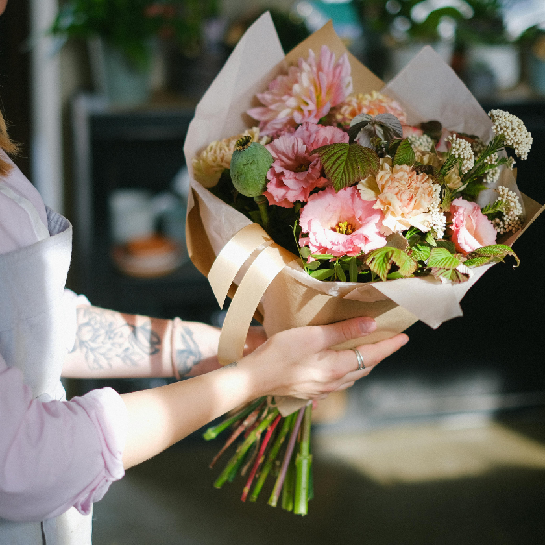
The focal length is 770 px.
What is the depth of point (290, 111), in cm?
83.5
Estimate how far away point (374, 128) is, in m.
0.759
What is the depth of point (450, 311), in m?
0.711
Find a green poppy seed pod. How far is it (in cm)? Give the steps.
Location: (250, 167)
Edges: (249, 136), (250, 196)
Apparent span = sqrt((250 - 249)^2 + (196 - 136)^2) = 60 px
Actual span ≈ 5.8 cm
Depth = focal length * actual span / apparent span = 770 * 5.8 / 60 = 74.4 cm
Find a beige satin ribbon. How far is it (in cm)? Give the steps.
Location: (246, 287)
Edges: (222, 364), (260, 227)
Apparent span = sqrt((260 - 222)^2 + (364 - 227)^2) = 142 px
Actual span ≈ 14.5 cm
Depth = focal length * actual span / apparent span = 770 * 14.5 / 142 = 78.6 cm
